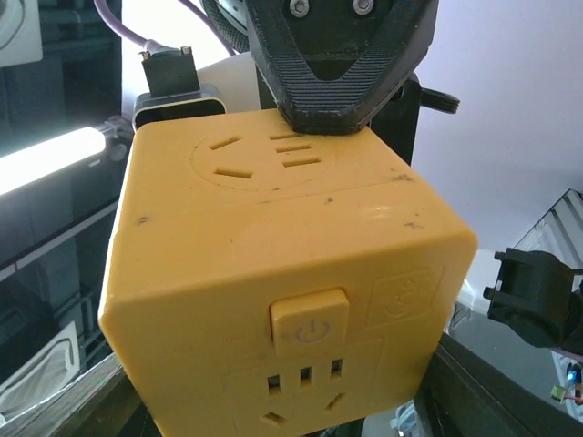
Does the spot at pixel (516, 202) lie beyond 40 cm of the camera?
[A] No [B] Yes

[B] Yes

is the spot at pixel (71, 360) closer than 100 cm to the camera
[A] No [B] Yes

[A] No

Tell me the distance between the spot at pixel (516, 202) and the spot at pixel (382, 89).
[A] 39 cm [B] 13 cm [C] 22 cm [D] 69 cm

[D] 69 cm

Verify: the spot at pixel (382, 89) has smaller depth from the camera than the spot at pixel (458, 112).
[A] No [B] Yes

[B] Yes

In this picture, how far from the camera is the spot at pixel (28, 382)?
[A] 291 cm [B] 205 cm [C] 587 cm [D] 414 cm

[B] 205 cm

